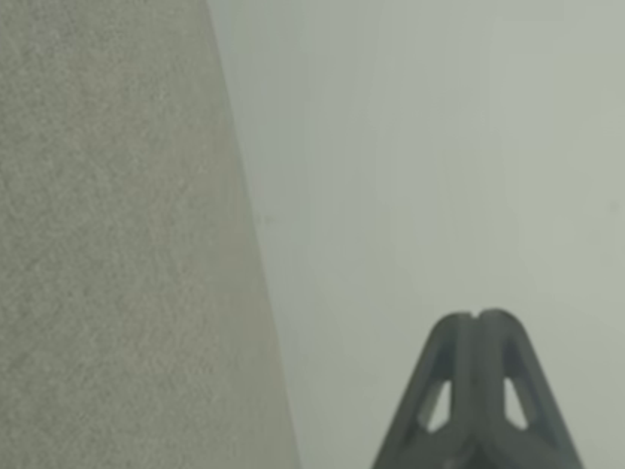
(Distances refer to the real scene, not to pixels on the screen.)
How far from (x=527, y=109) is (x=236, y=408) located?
0.960 ft

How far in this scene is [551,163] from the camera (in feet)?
1.734

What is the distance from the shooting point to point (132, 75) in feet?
0.984

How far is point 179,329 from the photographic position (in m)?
0.329

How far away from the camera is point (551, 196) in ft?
1.767

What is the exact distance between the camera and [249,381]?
40.5cm

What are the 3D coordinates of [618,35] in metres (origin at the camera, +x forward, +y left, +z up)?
(0.478, -0.206, 0.140)

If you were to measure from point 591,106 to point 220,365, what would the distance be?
315 mm

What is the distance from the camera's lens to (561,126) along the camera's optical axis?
20.26 inches

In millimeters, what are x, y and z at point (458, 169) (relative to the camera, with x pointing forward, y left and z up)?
(553, -109, 51)

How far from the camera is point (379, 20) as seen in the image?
1.735ft

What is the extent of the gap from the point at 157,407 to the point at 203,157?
116 mm

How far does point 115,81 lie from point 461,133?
0.308m

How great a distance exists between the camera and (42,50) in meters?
0.249

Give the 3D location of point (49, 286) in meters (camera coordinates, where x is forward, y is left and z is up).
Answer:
(0.247, 0.077, -0.016)

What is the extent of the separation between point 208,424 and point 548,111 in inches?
12.65

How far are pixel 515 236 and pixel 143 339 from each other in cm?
34.3

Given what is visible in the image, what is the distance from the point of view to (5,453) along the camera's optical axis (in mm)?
225
